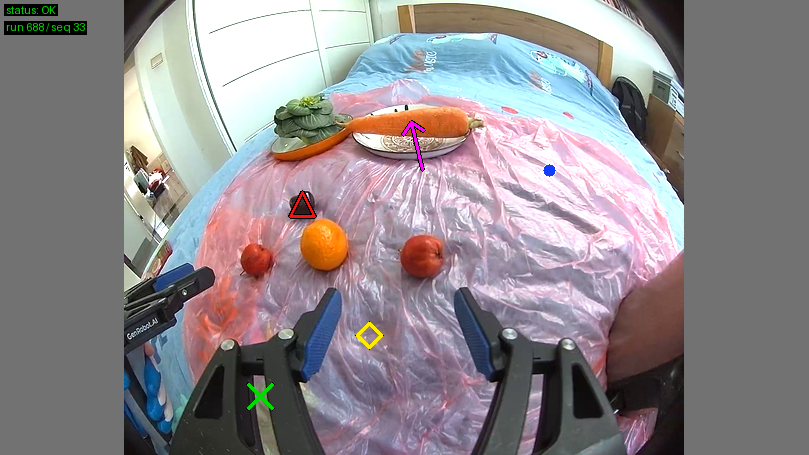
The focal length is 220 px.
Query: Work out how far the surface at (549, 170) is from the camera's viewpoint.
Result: 22.5 centimeters
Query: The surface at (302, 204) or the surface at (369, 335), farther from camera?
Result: the surface at (302, 204)
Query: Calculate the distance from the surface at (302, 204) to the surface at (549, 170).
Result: 31.4 centimeters
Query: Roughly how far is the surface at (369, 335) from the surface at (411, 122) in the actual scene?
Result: 27.7 centimeters
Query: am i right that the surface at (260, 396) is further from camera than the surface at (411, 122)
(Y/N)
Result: N
